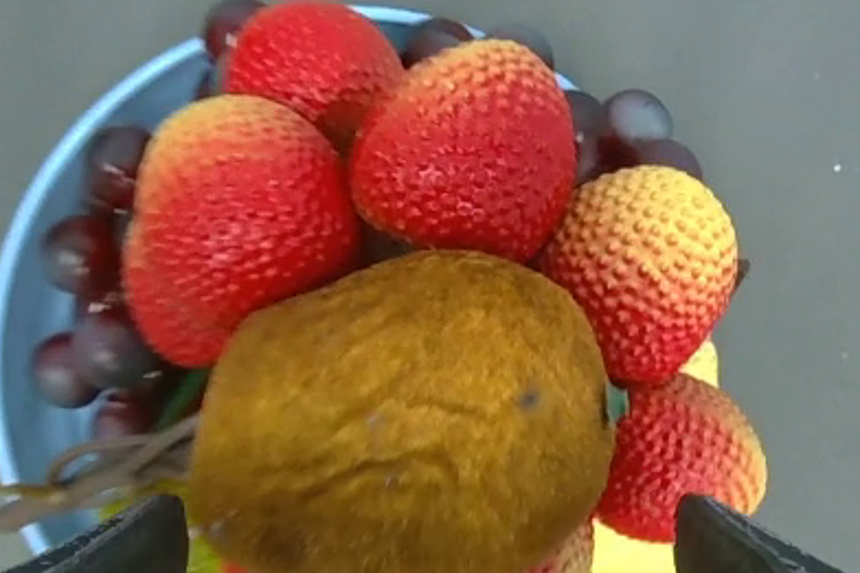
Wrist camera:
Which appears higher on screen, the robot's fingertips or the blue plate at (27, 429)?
the blue plate at (27, 429)
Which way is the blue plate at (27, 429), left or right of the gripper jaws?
left
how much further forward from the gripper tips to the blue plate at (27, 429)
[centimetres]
around 6.1 cm
